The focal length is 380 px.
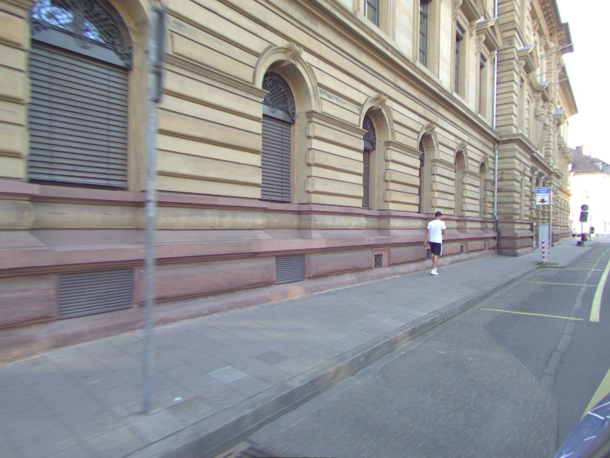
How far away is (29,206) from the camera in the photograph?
4155mm

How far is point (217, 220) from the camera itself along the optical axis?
573cm

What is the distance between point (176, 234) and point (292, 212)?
9.53ft

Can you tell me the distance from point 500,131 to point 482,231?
521 cm

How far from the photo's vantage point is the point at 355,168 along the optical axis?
8.82 meters

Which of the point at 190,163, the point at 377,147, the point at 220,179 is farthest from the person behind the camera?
the point at 377,147

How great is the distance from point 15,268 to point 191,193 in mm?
2283

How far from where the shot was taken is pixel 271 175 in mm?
7402

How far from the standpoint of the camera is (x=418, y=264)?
1132 centimetres

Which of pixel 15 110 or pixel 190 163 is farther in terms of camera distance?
pixel 190 163

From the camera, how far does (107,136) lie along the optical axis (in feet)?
16.3

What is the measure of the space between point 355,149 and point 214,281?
193 inches

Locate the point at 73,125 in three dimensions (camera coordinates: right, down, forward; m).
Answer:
(-2.87, -1.24, 4.62)

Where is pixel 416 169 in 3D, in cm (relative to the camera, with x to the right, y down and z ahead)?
(340, -175, 1162)

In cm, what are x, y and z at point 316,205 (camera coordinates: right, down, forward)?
(23, -46, 760)

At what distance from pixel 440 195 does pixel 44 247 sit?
39.4 feet

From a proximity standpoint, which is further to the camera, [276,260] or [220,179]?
[276,260]

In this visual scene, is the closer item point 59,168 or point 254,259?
point 59,168

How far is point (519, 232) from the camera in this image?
18480 millimetres

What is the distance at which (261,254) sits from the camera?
6.48m

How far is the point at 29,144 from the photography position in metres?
3.92

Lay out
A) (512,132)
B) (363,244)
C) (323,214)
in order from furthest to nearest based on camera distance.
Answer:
(512,132), (363,244), (323,214)

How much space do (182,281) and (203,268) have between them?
390 mm
